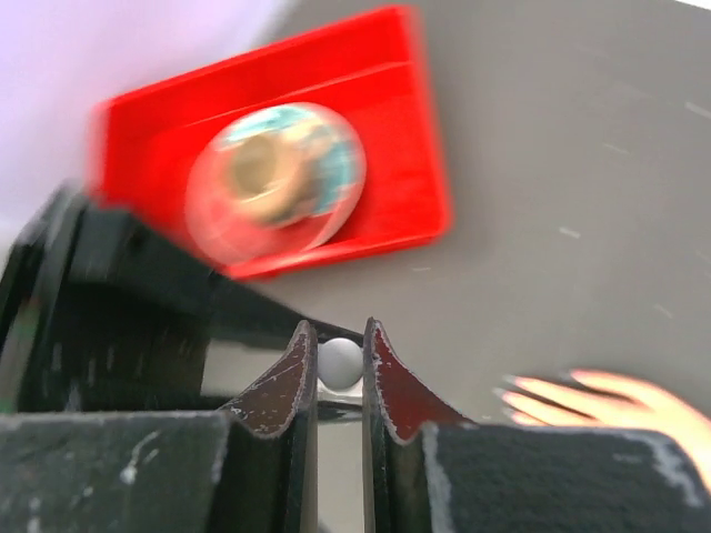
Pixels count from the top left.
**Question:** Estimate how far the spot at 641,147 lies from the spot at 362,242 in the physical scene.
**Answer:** The distance is about 0.317 metres.

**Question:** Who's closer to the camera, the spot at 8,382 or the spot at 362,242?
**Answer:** Pretty sure it's the spot at 8,382.

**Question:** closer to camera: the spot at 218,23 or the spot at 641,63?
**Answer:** The spot at 641,63 is closer to the camera.

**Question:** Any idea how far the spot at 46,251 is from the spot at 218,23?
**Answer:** I get 0.684 metres.

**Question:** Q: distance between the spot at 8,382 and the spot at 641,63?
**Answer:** Looks like 0.613 metres.

